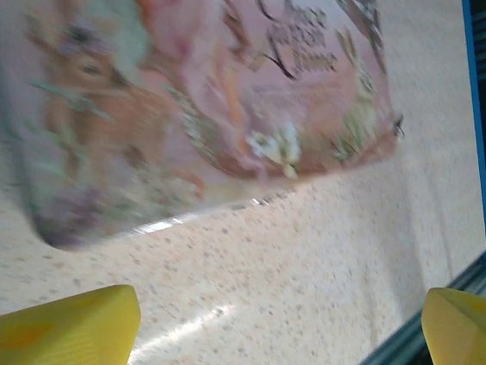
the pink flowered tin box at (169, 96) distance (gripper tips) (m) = 0.102
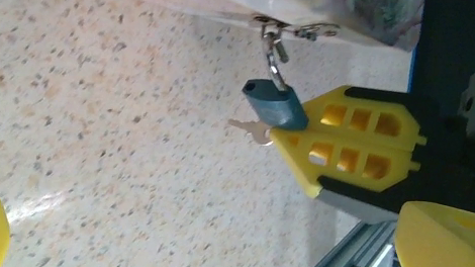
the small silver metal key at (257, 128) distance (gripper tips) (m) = 0.116
